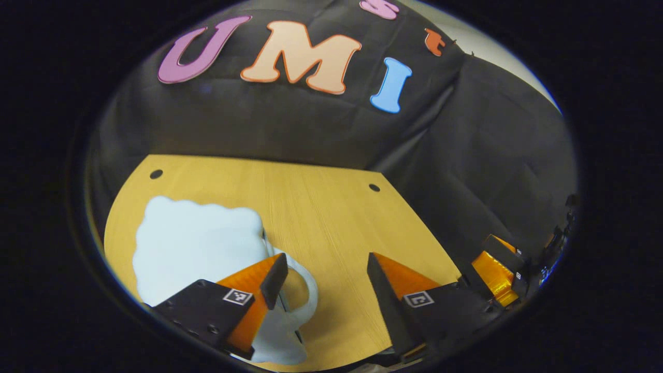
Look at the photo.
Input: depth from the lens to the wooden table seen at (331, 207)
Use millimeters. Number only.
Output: 501
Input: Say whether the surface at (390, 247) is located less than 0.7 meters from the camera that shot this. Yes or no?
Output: yes
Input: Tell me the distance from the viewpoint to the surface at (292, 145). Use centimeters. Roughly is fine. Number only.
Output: 58
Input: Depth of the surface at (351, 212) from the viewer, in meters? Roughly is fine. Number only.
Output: 0.51
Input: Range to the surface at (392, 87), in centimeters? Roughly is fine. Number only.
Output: 52
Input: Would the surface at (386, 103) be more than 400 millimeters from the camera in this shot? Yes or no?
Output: yes
